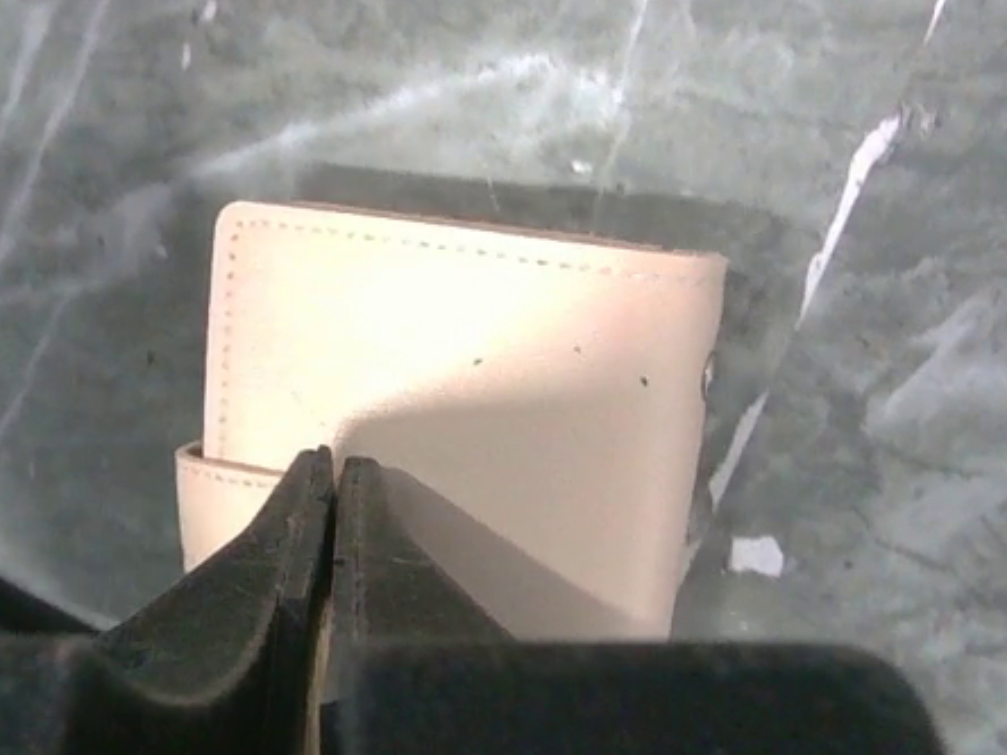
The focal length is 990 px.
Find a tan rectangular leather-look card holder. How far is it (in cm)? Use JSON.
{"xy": [466, 352], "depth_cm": 13.0}
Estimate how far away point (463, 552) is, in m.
0.137
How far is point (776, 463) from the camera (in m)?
0.127
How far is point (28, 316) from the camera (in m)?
0.179
